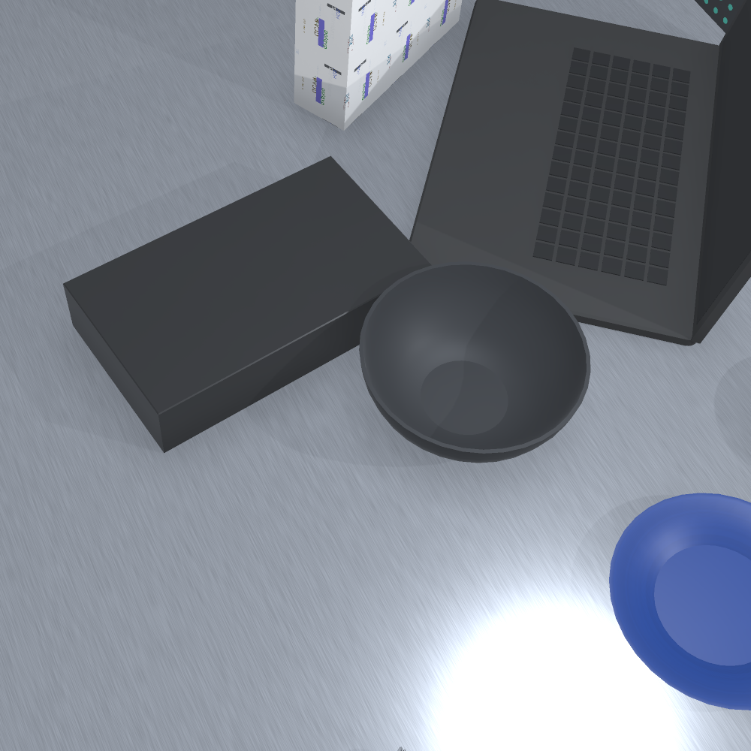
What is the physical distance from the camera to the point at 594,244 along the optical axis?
996mm

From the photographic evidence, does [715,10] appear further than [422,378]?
Yes

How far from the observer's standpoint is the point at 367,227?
0.935 m

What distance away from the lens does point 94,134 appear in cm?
104.3

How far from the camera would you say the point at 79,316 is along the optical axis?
893 mm

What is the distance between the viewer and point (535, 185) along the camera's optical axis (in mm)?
1029

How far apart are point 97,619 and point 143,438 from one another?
0.142m

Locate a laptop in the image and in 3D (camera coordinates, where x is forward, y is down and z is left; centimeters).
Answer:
(598,167), at (104.5, -18.2, -19.5)

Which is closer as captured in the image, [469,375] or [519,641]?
[519,641]

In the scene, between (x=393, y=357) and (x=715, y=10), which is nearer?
(x=393, y=357)

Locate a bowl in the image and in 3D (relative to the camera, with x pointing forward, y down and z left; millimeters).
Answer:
[474, 361], at (932, -11, -77)

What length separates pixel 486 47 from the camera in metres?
1.122

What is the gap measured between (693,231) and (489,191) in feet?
0.576

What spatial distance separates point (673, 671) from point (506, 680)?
110 mm

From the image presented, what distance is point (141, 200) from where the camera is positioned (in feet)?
3.297

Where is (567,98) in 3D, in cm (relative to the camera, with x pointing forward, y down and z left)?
(109.1, -25.2, -17.5)

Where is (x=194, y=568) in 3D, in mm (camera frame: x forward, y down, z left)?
(825, 132, 125)

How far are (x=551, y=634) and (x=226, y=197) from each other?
454 millimetres

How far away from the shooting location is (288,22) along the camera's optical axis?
1.141 meters
